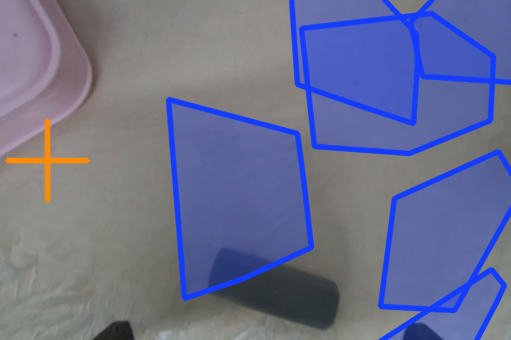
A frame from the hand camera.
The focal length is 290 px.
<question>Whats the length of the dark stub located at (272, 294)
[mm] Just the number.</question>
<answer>55</answer>
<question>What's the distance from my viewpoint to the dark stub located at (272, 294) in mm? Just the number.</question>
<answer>119</answer>
